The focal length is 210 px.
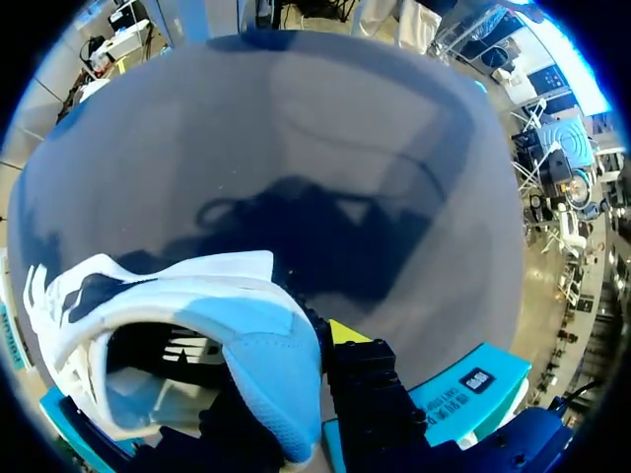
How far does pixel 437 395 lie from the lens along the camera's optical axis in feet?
0.72

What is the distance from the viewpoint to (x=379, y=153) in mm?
241

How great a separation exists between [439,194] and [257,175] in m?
0.25

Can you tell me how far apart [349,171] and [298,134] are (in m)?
0.07

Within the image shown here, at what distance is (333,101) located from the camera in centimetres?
23.0

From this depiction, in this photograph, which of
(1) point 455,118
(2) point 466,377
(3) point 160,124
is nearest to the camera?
(3) point 160,124

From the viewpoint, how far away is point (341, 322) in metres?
0.23

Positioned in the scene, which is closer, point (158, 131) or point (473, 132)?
point (158, 131)

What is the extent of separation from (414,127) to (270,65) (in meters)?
0.23

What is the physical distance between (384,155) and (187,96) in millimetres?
279

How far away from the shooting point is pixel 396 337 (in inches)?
9.76

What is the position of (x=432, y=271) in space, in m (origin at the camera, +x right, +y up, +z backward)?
(0.168, -0.042, -0.259)

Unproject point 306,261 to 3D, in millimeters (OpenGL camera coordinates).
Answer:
(-8, -21, -223)

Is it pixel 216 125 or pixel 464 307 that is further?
pixel 464 307

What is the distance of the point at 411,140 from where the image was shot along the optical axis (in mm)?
253

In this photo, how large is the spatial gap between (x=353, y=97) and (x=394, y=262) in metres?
0.23

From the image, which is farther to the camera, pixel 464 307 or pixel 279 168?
pixel 464 307

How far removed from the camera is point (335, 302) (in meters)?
0.23

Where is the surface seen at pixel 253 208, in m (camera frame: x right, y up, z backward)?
(-0.063, 0.035, -0.212)

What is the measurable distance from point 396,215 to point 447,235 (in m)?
0.10

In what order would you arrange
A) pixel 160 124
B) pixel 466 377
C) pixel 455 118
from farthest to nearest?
1. pixel 455 118
2. pixel 466 377
3. pixel 160 124

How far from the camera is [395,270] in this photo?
9.67 inches

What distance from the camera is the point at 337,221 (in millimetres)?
230
